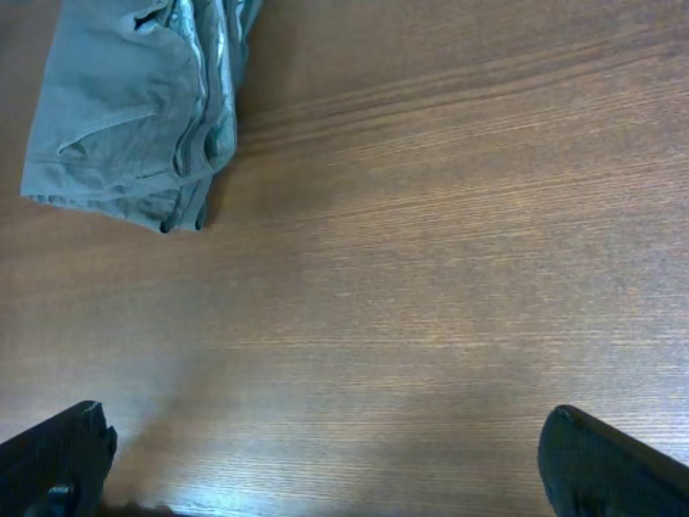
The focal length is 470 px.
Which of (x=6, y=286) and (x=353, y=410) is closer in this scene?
(x=353, y=410)

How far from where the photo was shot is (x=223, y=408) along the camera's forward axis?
1.323 feet

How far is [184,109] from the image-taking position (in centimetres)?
42.7

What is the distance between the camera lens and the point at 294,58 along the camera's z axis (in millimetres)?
419

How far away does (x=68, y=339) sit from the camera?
484mm

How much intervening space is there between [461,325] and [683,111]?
0.648 ft

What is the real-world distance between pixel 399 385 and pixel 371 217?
0.131 meters

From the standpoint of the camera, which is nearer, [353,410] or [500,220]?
[500,220]

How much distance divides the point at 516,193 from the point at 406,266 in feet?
0.308

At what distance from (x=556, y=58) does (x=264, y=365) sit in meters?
0.325

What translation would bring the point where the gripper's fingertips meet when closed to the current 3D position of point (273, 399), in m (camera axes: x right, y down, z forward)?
(-0.055, 0.083, 0.292)

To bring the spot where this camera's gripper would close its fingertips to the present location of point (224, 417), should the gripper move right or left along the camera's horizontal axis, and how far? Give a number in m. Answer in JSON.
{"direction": "left", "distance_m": 0.100}

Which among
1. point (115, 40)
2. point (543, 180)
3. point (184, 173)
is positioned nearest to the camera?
point (543, 180)

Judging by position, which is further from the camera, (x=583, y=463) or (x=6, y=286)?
(x=6, y=286)

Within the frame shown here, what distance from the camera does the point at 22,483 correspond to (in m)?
0.066

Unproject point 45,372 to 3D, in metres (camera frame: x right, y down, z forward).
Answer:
(-0.326, 0.124, 0.491)

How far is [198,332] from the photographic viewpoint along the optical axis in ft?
1.386

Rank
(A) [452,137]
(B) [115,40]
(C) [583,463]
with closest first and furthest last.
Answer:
(C) [583,463], (A) [452,137], (B) [115,40]

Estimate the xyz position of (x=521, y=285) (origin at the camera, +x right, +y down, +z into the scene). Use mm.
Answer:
(122, 18, 327)

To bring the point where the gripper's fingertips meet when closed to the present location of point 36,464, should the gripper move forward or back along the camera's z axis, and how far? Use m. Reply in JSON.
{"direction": "back", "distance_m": 0.025}

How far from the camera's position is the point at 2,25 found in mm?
601

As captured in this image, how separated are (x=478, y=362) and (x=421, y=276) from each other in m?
0.074

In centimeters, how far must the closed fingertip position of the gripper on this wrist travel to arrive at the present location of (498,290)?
26.3

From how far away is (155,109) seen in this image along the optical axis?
1.410 ft

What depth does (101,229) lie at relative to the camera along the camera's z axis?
485 millimetres

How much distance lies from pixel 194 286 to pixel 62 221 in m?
0.207

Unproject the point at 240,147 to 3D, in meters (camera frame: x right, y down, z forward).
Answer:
(-0.097, -0.104, 0.430)
